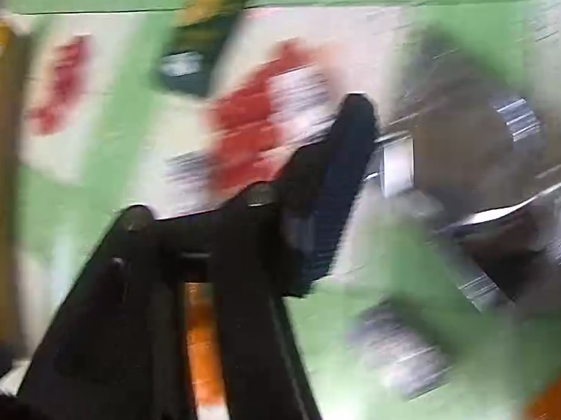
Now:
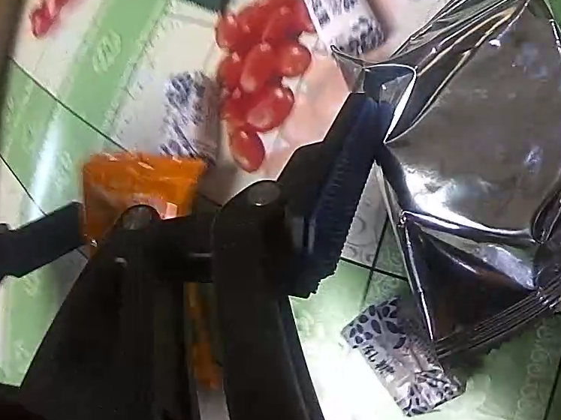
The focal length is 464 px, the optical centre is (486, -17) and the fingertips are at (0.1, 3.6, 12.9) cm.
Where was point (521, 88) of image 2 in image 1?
[455, 129]
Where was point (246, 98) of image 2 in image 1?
[238, 169]
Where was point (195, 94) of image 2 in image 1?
[194, 170]
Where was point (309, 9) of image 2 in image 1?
[282, 91]
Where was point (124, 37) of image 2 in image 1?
[125, 129]
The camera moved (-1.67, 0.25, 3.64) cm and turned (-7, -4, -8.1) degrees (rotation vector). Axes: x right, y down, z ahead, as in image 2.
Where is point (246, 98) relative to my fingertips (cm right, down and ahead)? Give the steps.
In image 1: (238, 169)
Lens distortion: too large to triangulate
Estimated depth ≈ 15.4 cm
Right of the camera ≈ -9.0 cm
Down from the camera ≈ 4.3 cm
From the fingertips = (right, down, depth) - fingertips = (-9.0, 4.3, 15.4) - (0.1, 3.6, 12.9) = (-9.1, 0.7, 2.5) cm
Between the fingers? no
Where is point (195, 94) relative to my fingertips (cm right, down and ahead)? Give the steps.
In image 1: (194, 170)
Lens distortion: too large to triangulate
Estimated depth ≈ 14.2 cm
Right of the camera ≈ -10.7 cm
Down from the camera ≈ 4.1 cm
From the fingertips = (right, down, depth) - fingertips = (-10.7, 4.1, 14.2) - (0.1, 3.6, 12.9) = (-10.8, 0.5, 1.3) cm
Between the fingers? no
